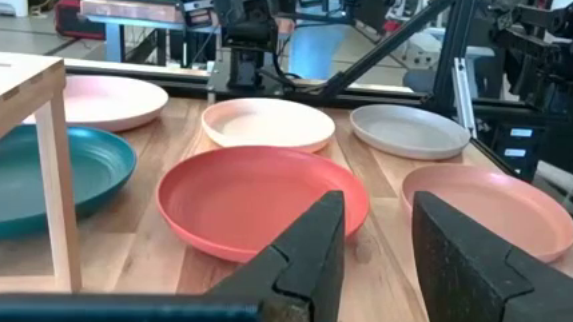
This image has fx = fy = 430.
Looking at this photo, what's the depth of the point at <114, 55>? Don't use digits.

One thousand nine hundred seventy-nine millimetres.

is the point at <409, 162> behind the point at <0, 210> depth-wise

Yes.

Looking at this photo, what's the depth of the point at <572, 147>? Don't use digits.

Two thousand six hundred thirty-four millimetres.

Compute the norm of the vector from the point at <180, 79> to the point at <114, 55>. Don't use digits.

One thousand three hundred sixty-one millimetres.

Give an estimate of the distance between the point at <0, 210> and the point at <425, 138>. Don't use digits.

Five hundred thirty-one millimetres.

